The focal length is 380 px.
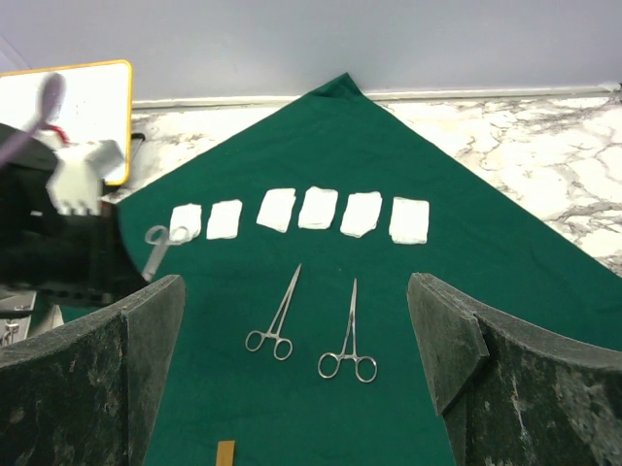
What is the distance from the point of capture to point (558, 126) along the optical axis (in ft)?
1.86

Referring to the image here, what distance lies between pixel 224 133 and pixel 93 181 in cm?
38.9

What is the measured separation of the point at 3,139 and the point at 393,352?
0.40 metres

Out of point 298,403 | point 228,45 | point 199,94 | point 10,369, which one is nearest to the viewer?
point 10,369

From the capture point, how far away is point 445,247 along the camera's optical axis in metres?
0.49

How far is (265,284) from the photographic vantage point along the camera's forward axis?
0.51 meters

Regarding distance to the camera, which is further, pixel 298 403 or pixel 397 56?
pixel 397 56

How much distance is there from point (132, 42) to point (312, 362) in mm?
659

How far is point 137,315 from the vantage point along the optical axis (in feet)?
0.35

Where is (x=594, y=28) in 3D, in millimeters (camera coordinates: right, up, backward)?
(403, 295, -541)

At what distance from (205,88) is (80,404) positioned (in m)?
0.77

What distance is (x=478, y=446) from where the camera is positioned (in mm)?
91

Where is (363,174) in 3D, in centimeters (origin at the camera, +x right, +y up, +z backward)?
(7.7, 9.2, -58.0)

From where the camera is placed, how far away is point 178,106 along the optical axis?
78.3 cm

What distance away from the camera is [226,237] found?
561mm

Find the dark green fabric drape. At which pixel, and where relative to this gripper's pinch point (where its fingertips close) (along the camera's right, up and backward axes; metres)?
(485, 291), offset (0.209, -0.048, -0.297)

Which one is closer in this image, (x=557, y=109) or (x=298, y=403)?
(x=298, y=403)

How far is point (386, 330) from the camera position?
0.44 m
